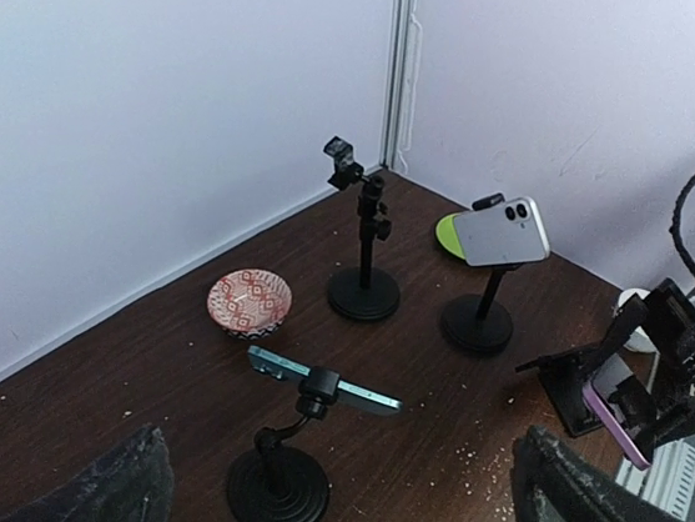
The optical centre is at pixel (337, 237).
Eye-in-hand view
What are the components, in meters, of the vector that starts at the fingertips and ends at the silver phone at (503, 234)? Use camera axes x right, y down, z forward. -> (0.185, -0.057, 0.354)
